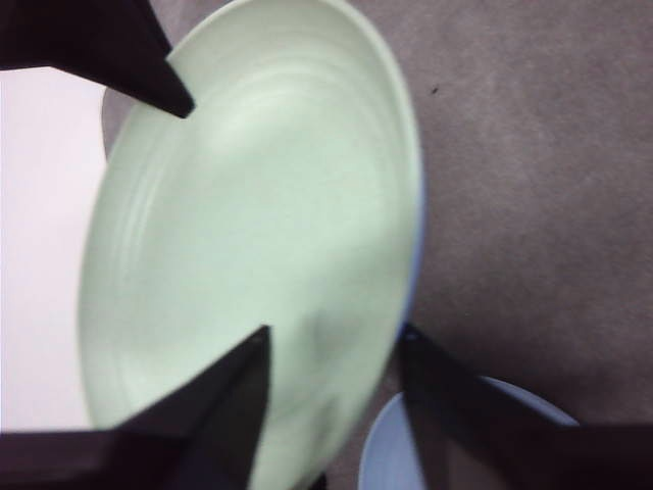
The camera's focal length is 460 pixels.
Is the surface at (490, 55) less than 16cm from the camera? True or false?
false
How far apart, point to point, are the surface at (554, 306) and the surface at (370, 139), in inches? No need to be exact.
7in
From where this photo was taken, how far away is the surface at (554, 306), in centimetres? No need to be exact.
26cm
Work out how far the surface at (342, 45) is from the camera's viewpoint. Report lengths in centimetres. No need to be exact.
15cm
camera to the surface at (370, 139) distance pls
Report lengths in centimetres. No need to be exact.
15cm
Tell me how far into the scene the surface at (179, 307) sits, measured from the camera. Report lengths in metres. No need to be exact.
0.20m
